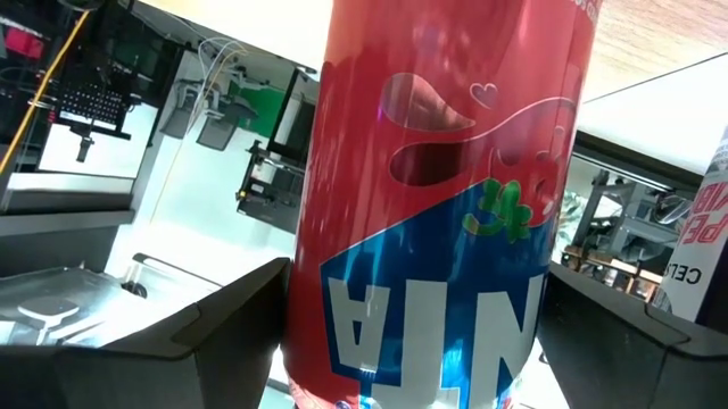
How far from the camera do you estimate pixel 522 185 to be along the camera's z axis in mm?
76

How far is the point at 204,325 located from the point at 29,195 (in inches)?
169.82

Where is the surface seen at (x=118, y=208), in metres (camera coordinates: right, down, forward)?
(-2.818, -0.004, 4.138)

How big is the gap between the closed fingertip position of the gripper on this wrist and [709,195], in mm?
168

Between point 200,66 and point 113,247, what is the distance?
2.310m

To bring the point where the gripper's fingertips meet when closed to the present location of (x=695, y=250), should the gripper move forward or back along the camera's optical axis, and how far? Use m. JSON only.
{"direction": "forward", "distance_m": 0.060}

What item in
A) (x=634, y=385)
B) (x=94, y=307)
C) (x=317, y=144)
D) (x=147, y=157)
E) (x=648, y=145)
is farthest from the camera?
(x=147, y=157)

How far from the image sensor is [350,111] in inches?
3.07

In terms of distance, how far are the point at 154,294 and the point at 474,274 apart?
4.893 meters

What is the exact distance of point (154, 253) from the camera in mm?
4237

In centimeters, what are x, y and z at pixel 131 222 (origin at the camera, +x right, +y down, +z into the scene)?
(-275.7, 15.6, 426.7)

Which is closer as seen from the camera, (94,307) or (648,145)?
(648,145)

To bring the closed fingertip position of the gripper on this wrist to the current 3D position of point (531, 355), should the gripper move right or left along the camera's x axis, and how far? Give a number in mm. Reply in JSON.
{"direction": "right", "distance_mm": 28}

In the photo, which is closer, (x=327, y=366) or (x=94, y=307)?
(x=327, y=366)

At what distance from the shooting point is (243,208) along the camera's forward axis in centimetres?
347.6

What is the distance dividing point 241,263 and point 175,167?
4.442 feet

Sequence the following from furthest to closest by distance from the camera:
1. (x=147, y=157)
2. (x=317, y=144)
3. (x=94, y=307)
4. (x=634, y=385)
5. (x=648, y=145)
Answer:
1. (x=147, y=157)
2. (x=94, y=307)
3. (x=648, y=145)
4. (x=317, y=144)
5. (x=634, y=385)

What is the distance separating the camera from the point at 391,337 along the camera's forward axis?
0.076 meters

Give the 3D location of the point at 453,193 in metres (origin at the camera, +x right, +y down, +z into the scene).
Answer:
(0.017, -0.003, 0.073)

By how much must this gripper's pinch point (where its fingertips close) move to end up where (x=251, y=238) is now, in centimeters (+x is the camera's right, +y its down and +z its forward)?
(-126.7, 29.9, 389.6)

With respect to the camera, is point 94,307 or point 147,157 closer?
point 94,307

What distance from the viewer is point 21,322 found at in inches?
110.93

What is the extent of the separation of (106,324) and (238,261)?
4.226 feet

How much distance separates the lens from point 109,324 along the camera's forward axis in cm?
332.7

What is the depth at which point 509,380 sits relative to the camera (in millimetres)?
81

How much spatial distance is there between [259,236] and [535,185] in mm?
4100

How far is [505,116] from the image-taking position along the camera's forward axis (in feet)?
0.239
